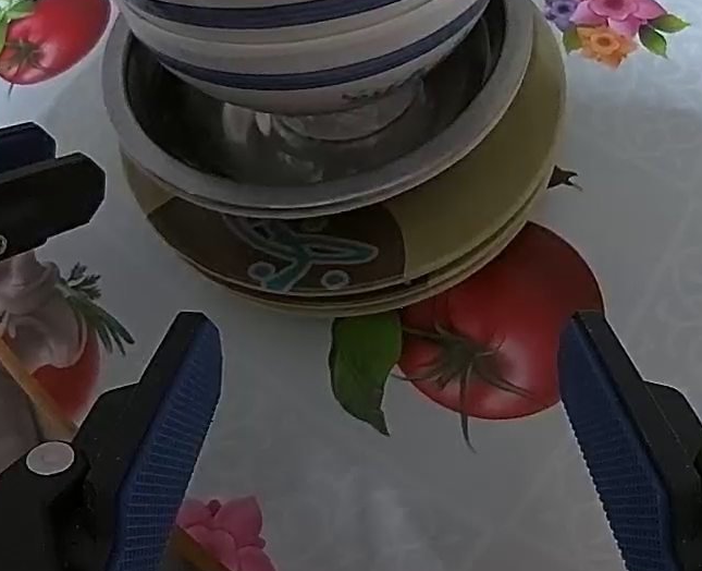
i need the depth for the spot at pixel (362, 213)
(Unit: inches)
Roughly 7.3 inches.
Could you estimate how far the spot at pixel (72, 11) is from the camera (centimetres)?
Roughly 28.9 centimetres.
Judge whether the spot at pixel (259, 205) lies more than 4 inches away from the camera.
Yes.
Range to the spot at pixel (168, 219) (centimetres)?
Roughly 19.4 centimetres.
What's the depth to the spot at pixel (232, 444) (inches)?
Roughly 7.9 inches.
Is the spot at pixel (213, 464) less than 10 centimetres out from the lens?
No.
